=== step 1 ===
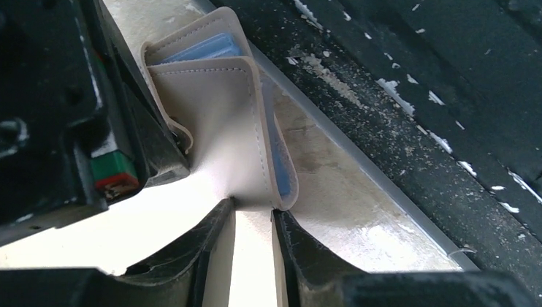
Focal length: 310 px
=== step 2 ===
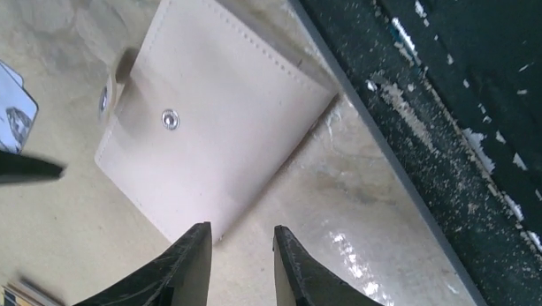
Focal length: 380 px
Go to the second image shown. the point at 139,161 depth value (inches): 6.9
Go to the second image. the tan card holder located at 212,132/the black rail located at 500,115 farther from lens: tan card holder
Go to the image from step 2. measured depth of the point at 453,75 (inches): 5.2
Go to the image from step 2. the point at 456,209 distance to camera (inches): 6.2
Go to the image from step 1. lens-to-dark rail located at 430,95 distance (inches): 4.3
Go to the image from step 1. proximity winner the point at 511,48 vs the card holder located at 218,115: point at 511,48
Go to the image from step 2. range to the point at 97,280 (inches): 9.5
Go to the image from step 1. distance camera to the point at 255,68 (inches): 4.7
